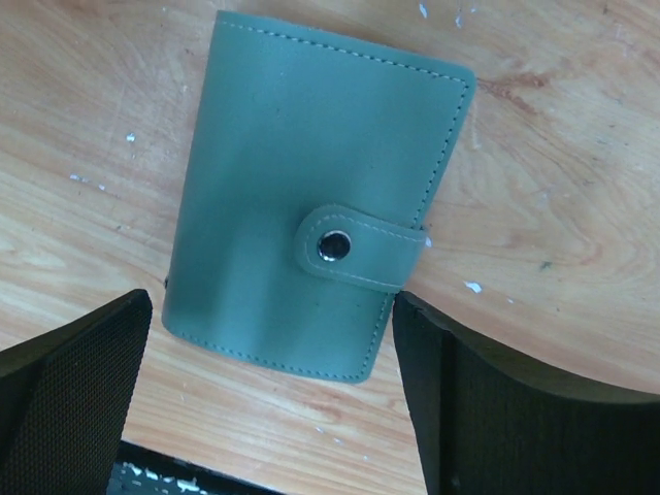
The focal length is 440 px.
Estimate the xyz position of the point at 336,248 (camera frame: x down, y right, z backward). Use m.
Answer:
(0.000, 0.002, -0.125)

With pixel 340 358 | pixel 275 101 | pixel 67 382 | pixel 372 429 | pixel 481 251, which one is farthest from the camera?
pixel 372 429

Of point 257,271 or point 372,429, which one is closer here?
point 257,271

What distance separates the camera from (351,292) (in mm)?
133

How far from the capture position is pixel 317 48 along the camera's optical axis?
110 mm

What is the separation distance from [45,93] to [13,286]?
0.078 m

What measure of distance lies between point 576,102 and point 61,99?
0.164 meters

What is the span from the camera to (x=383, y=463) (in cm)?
20.8

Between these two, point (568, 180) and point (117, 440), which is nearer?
point (117, 440)

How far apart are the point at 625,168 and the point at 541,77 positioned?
0.043 metres

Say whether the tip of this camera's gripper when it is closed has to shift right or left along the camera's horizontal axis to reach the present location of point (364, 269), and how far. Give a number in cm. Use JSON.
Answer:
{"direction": "right", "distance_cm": 3.0}

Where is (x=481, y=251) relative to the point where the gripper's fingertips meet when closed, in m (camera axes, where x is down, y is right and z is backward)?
(-0.017, 0.074, -0.016)

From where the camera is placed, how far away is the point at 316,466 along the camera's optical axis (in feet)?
0.684

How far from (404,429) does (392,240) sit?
110mm

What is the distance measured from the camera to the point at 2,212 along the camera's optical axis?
0.150m

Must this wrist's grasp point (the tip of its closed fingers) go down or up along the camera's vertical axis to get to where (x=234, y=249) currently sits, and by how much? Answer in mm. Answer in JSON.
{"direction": "up", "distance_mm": 18}

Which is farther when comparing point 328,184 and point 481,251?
point 481,251

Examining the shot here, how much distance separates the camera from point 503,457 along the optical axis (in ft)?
0.254

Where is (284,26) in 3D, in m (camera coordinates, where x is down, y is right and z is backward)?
(-0.055, -0.011, -0.109)

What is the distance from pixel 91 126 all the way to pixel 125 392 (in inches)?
3.39

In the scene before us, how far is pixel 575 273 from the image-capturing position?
170 millimetres

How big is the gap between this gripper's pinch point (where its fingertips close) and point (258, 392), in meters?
0.060

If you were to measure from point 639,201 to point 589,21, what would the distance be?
0.063 meters

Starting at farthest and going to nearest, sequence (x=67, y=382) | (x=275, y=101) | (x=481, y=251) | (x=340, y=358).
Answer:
(x=481, y=251) > (x=340, y=358) > (x=275, y=101) > (x=67, y=382)

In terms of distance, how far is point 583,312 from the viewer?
0.177m

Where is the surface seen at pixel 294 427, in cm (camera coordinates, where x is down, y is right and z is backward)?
(8.0, -1.6, -19.8)

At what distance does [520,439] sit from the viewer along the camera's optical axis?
7.2cm
